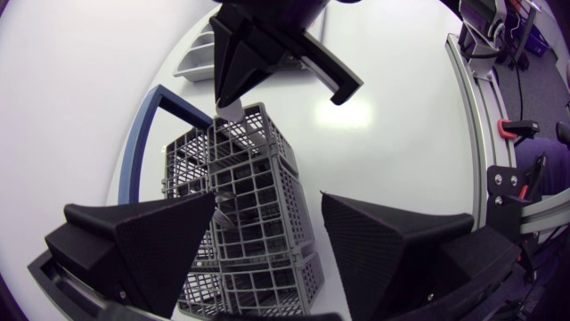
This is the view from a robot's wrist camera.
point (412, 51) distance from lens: 30 cm
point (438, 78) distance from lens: 26 cm
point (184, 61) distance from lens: 47 cm
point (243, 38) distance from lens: 14 cm
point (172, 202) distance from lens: 7 cm
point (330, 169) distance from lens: 28 cm
